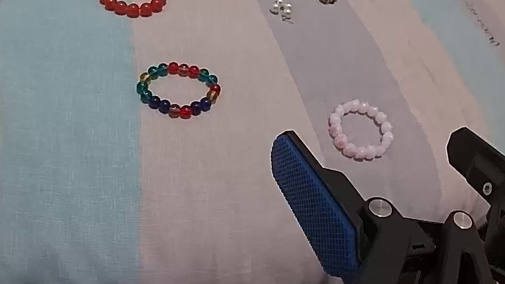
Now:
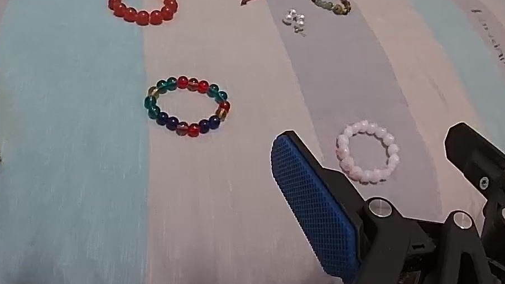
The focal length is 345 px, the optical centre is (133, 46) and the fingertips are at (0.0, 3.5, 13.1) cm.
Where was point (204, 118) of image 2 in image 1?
[196, 100]
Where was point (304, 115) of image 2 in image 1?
[295, 97]
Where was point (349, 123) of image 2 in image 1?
[340, 102]
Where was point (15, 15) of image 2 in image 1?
[8, 12]
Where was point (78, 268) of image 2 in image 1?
[72, 253]
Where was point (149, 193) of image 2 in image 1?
[141, 175]
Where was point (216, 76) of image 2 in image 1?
[205, 62]
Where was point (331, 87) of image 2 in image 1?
[321, 70]
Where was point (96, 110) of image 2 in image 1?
[87, 98]
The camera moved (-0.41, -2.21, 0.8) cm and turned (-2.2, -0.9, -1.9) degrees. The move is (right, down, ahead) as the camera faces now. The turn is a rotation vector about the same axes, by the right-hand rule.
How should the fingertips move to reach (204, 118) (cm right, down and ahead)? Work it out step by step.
Match in image 1: (196, 100)
Lens distortion: small
Without the rotation = (196, 100) rotated by (2.2, 0.9, 1.9) degrees = (200, 89)
Disparity in y = 89 - 118 = -29 px
Pixels from centre = 89 - 46 = 43 px
Depth = (focal length * move down - pixels from centre * move ahead) / disparity = (345 * (-2.21) - 43 * 0.8) / (-29) = (-762.45 - 34.4) / (-29) = -796.85 / (-29) = 27.5 cm
Right of the camera: about 5.9 cm
Down from the camera: about 5.9 cm
Offset = (right, down, depth) - fingertips = (5.9, 5.9, 27.5) - (0.0, 3.5, 13.1) = (5.9, 2.4, 14.4) cm
Between the fingers? no
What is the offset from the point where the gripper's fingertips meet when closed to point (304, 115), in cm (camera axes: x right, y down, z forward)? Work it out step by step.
Match in image 1: (295, 97)
Lens distortion: too large to triangulate
Estimated depth: about 27.9 cm
Right of the camera: about 15.5 cm
Down from the camera: about 6.3 cm
Offset = (right, down, depth) - fingertips = (15.5, 6.3, 27.9) - (0.0, 3.5, 13.1) = (15.5, 2.8, 14.8) cm
Between the fingers? no
